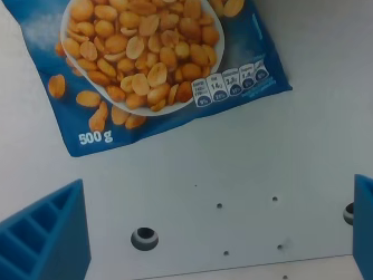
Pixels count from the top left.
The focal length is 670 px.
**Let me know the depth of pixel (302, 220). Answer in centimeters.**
43.9 centimeters

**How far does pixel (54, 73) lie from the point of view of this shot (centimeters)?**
38.9 centimeters

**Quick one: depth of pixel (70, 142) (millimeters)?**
402 millimeters

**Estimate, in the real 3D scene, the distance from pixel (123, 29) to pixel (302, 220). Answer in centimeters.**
17.4 centimeters

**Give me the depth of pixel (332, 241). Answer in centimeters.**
44.4 centimeters

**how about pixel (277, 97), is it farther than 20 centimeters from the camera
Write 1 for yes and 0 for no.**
1

